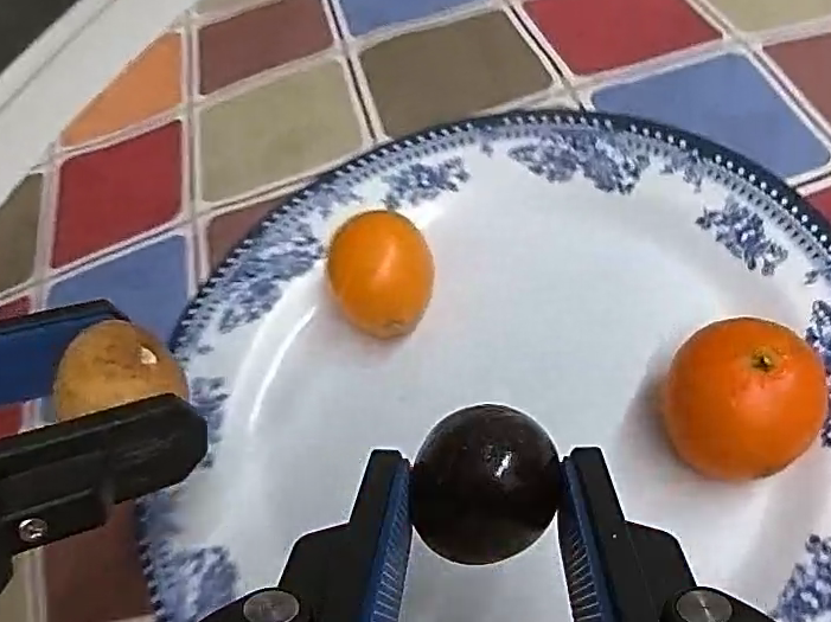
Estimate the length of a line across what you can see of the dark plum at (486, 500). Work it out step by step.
Actual size ≈ 2.6 cm
Edges: (486, 404), (486, 563)
Apparent size = 563 - 404 = 159 px
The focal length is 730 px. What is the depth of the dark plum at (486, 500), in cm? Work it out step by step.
Depth = focal length * actual size / apparent size = 730 * 2.6 / 159 = 11.9 cm
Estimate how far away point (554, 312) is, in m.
0.21
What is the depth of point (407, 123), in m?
0.28
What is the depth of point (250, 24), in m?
0.34
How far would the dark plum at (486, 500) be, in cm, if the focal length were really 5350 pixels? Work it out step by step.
Depth = focal length * actual size / apparent size = 5350 * 2.6 / 159 = 87.5 cm
